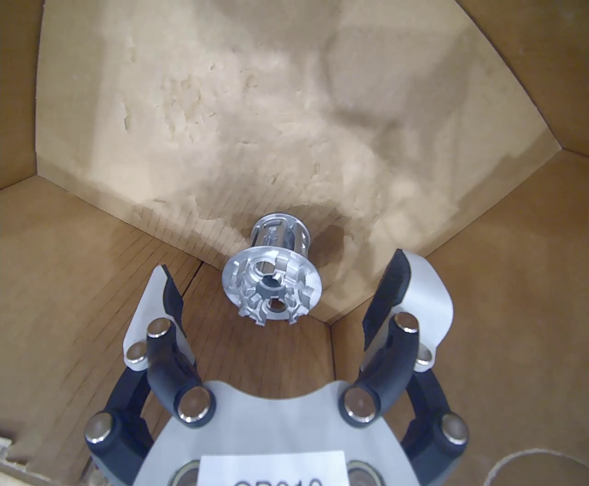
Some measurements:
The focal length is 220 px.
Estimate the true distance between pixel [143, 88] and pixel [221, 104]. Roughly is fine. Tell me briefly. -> Estimated: 46 mm.
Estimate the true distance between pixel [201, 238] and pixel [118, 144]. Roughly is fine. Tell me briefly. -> Estimated: 83 mm.
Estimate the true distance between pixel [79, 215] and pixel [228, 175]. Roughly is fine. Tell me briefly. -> Estimated: 113 mm.
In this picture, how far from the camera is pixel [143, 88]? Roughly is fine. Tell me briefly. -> Around 120 mm.
